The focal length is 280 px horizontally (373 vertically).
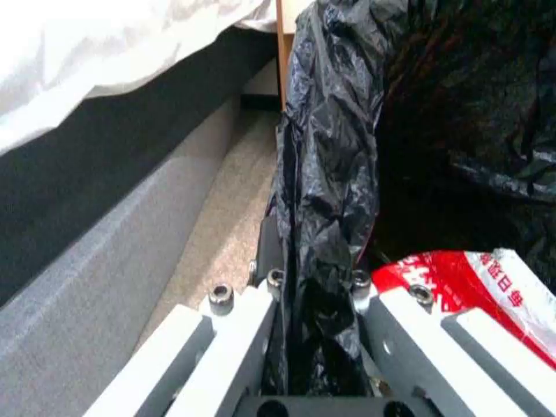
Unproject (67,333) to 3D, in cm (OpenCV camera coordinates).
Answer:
(-26.5, 11.3, 34.8)

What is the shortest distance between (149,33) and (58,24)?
0.383 feet

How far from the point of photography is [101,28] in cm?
30.3

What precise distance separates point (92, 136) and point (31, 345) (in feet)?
0.630

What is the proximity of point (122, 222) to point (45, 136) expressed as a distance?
14.3cm

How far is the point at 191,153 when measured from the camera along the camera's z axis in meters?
0.641

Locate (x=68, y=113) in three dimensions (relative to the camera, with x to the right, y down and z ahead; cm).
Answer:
(-22.4, -7.8, 29.6)

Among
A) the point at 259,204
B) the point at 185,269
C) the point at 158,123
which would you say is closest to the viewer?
the point at 158,123

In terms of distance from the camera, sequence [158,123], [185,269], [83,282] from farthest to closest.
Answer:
[185,269] > [158,123] > [83,282]

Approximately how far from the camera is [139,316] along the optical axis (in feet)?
1.564

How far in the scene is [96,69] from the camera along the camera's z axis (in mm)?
309

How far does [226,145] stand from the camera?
0.913 m

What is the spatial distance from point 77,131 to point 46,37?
0.311ft

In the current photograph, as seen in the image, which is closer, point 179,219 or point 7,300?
point 7,300

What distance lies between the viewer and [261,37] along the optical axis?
77.7 centimetres

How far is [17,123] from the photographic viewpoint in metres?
0.255

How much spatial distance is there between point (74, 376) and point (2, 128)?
0.246 m

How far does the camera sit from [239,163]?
2.821 ft

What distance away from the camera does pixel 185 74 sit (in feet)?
1.635

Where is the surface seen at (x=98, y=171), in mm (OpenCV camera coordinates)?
(-246, -41, 380)

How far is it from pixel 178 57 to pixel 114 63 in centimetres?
11.4

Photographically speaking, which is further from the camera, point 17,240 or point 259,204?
point 259,204

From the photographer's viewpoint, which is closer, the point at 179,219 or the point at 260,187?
the point at 179,219
